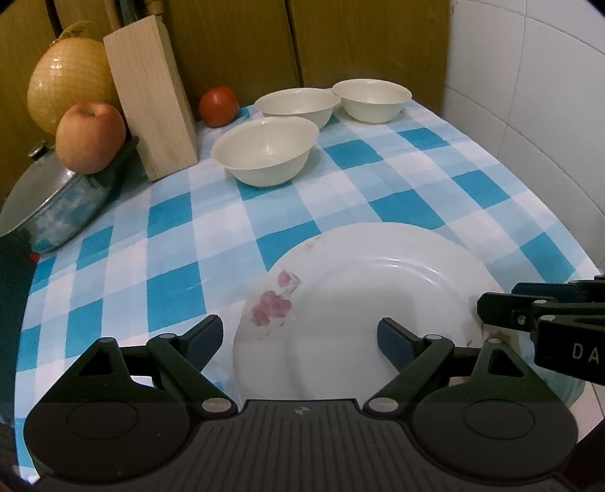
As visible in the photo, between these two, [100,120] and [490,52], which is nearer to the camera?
[100,120]

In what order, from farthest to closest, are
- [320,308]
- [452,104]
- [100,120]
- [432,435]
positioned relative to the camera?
[452,104]
[100,120]
[320,308]
[432,435]

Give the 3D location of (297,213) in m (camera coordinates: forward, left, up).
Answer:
(0.262, 0.004, 0.042)

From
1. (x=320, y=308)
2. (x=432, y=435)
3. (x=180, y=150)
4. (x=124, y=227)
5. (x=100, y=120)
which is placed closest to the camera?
(x=432, y=435)

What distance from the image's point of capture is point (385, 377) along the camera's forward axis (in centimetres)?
14.4

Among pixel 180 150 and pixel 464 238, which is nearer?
pixel 464 238

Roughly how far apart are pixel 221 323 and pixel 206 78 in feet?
1.424

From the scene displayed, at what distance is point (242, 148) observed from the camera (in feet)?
0.984

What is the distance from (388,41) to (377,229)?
47.6 cm

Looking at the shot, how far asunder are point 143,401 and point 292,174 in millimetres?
255

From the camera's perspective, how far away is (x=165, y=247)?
25.6cm

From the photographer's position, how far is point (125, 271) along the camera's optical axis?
24.3 cm

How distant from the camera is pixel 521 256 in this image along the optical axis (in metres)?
0.205

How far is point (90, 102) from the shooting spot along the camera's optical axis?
0.200 meters

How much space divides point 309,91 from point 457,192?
25.6cm

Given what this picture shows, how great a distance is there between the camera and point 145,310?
0.702 ft

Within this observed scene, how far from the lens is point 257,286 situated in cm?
17.8

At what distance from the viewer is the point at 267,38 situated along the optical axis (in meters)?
0.368

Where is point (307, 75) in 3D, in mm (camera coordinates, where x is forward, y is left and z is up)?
(439, -10, 334)

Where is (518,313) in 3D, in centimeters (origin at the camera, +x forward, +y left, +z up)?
(11.2, -11.2, -2.8)

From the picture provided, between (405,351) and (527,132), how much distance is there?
544 mm

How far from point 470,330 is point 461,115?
614mm

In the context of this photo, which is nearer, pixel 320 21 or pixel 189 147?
pixel 189 147
